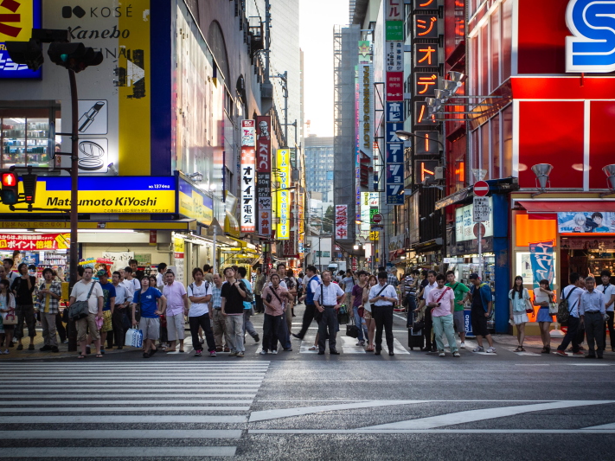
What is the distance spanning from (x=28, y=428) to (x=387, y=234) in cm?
6976

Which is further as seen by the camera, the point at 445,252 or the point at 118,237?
the point at 445,252

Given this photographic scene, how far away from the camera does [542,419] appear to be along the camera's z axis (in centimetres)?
822

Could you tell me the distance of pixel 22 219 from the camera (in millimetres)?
24048

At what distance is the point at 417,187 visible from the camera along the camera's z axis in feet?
149

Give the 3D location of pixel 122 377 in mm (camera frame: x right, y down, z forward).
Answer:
(-3122, 2481, 12185)

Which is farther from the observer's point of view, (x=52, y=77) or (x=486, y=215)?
(x=52, y=77)

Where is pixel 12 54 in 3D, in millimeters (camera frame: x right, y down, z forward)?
(-5126, -3068, 12585)

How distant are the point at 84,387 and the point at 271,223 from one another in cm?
4404

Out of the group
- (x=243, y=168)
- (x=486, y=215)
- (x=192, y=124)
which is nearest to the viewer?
(x=486, y=215)

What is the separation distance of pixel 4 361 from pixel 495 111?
57.5 ft

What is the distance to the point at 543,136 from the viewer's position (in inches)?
886

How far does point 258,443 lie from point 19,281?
1189cm

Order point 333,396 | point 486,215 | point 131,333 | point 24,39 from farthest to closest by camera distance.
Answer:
point 24,39
point 486,215
point 131,333
point 333,396

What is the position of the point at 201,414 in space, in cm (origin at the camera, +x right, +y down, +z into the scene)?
(-126, 219, 858)

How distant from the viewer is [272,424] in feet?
26.2

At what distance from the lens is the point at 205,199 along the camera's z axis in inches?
1286

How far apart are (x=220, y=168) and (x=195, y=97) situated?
30.5ft

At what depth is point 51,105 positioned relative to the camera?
2573cm

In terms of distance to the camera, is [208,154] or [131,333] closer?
[131,333]

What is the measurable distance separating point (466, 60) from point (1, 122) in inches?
714

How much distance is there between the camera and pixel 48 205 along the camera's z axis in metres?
24.4

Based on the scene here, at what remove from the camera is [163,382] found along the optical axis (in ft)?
37.7
